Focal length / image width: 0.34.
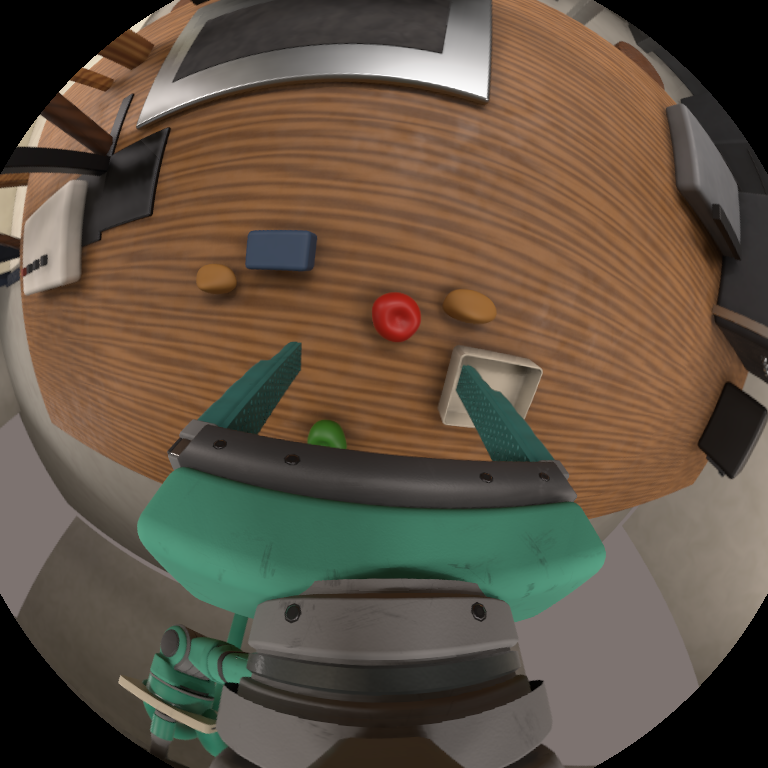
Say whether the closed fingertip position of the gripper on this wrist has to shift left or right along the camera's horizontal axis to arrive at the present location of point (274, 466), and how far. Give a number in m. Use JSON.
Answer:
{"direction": "left", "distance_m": 0.028}

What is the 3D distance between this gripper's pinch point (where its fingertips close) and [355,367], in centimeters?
24.3

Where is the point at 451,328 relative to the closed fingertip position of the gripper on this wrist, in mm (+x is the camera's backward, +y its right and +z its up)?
(-210, 113, 78)

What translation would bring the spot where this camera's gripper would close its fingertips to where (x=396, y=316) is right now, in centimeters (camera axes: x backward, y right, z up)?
(-15.8, 2.0, 8.2)

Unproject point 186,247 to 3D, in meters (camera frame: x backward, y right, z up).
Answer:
(-0.339, -0.359, 0.248)

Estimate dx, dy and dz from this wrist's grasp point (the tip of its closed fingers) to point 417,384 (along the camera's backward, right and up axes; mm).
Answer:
(-253, 61, -15)

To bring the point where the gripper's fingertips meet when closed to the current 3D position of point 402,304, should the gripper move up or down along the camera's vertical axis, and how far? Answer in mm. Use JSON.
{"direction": "up", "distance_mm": 96}

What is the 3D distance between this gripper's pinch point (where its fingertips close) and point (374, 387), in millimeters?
256

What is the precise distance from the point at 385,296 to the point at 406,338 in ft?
0.224

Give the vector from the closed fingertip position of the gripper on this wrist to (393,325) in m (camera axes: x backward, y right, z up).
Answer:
(-0.158, 0.015, 0.069)

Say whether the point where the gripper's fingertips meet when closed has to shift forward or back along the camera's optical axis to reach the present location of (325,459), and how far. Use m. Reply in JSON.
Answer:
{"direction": "back", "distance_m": 0.135}

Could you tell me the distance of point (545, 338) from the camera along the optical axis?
0.423 m

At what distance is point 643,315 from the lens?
390 mm

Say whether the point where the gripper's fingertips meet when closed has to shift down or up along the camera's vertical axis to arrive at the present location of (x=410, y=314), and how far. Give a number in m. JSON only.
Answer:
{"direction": "up", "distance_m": 0.084}

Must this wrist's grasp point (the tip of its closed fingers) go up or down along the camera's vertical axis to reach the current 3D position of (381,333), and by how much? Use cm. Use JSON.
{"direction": "up", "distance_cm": 6.0}

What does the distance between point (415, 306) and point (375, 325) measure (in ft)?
0.209

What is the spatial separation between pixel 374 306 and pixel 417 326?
0.067 metres

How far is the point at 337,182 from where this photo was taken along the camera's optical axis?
314 mm

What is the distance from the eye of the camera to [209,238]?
0.337 metres

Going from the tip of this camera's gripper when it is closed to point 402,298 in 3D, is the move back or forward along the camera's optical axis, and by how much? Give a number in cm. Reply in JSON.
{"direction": "forward", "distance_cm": 14.5}
